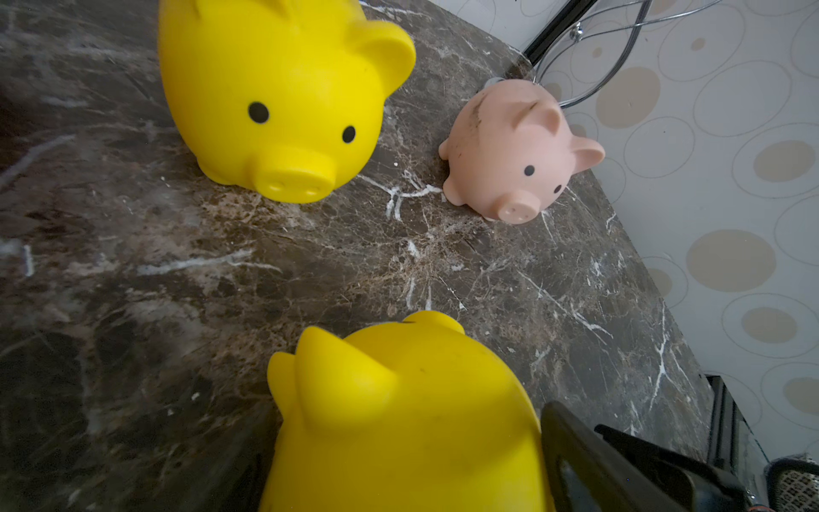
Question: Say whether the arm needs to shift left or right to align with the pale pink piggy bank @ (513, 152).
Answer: right

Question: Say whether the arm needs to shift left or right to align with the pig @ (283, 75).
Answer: left

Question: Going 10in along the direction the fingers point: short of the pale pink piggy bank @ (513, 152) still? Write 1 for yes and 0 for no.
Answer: 0

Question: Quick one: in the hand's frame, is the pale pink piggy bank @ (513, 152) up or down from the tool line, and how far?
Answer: 5.6cm up

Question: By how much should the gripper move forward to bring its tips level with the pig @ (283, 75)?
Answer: 6.1cm

